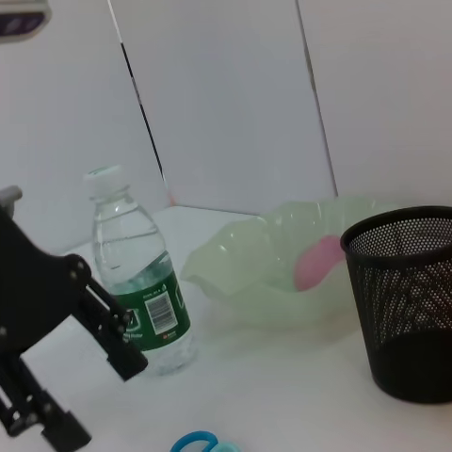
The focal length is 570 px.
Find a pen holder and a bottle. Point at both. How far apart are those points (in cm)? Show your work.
Pen holder: at (412, 258), depth ≈ 32.6 cm
Bottle: at (132, 259), depth ≈ 44.8 cm
Gap across the image ≈ 17.6 cm
Depth gap = 44.8 - 32.6 = 12.2 cm
Distance = √(gap across the image² + depth gap²) = √(17.6² + 12.2²) = 21.4 cm
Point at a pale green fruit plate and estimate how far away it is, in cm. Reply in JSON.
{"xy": [243, 267], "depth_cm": 59.1}
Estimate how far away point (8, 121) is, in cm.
85.1
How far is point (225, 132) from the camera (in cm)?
80.3
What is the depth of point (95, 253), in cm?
45.8
